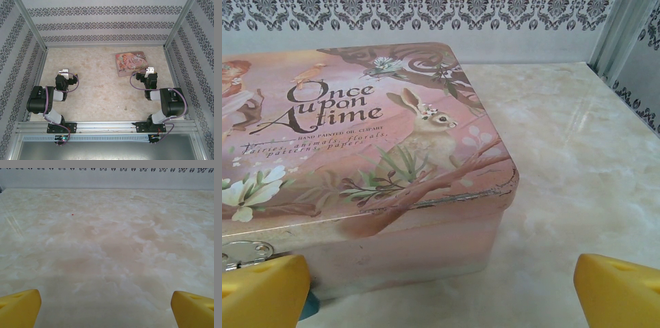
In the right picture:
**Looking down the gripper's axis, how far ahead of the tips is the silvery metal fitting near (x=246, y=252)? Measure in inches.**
Close to 0.6 inches.

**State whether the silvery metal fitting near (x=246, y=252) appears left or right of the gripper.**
Left, judging by the image.

